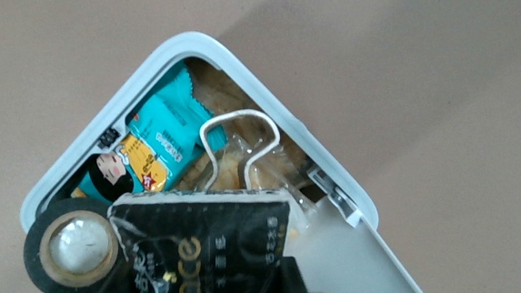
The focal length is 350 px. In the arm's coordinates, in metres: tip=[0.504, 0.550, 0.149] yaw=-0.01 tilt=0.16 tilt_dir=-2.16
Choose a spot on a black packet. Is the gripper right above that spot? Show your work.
Black packet: pixel (204, 264)
Spot straight below the gripper: (209, 271)
Gap right in the image ≈ 0.003 m
Gap up in the image ≈ 0.022 m
Image right, in the arm's axes = (cos(yaw), sin(yaw)) = (cos(-0.01), sin(-0.01)) = (1.000, -0.010)
Image up, in the arm's axes = (-sin(yaw), cos(yaw)) = (0.010, 1.000)
Move = gap right * image right + gap up * image up = 0.003 * (1.000, -0.010) + 0.022 * (0.010, 1.000) = (0.003, 0.022) m
New position = tip + move = (0.504, 0.550) + (0.003, 0.022) = (0.507, 0.572) m
Length of the move = sqrt(0.003^2 + 0.022^2) = 0.022 m
Lined up (within 0.02 m)? 0.022 >= 0.02, so no
